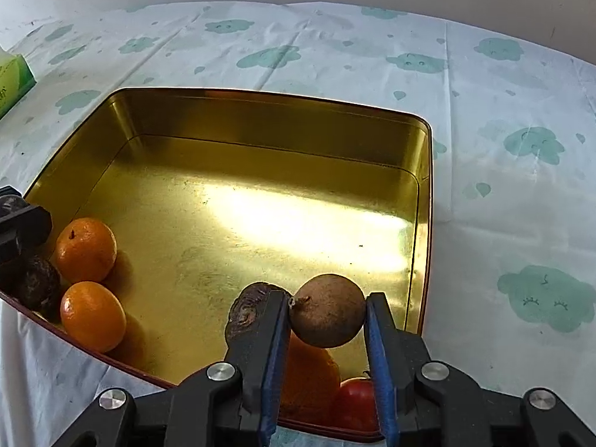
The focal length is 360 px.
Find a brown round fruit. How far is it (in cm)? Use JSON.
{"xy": [326, 311], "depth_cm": 10.8}
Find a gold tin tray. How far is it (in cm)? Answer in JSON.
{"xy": [218, 192], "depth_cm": 23.7}
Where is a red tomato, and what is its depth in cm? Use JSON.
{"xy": [352, 407], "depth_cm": 12.9}
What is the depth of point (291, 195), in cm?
23.6
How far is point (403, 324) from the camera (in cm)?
17.9
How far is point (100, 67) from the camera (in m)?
0.37
